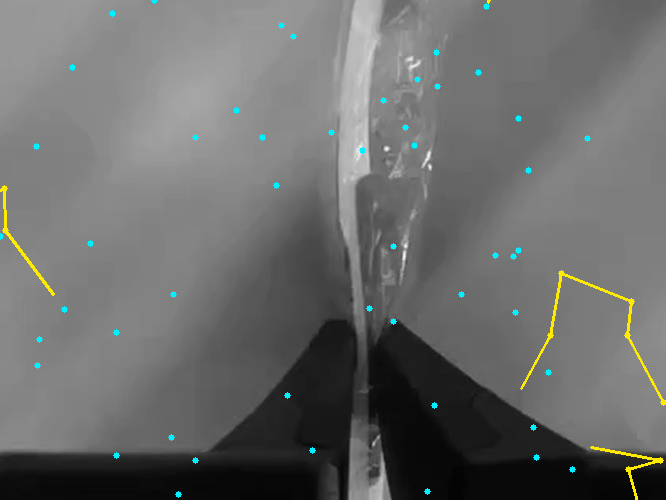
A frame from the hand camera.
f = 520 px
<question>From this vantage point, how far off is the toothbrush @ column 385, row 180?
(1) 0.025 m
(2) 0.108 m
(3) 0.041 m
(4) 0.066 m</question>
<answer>(2)</answer>
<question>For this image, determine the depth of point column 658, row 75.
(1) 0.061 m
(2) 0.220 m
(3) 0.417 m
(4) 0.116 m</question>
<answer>(4)</answer>
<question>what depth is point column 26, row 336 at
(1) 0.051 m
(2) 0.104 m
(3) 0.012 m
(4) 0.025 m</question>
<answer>(2)</answer>
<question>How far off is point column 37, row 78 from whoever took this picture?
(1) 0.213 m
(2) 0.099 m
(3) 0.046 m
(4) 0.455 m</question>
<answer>(2)</answer>
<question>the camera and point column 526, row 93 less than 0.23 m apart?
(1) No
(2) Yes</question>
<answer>(2)</answer>
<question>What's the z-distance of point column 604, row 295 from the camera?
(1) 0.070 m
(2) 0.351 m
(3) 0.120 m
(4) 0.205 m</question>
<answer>(3)</answer>
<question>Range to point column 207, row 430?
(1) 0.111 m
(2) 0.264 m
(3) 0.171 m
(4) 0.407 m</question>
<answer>(1)</answer>
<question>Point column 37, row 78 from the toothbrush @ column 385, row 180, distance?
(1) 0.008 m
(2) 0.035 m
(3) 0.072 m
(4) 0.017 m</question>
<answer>(3)</answer>
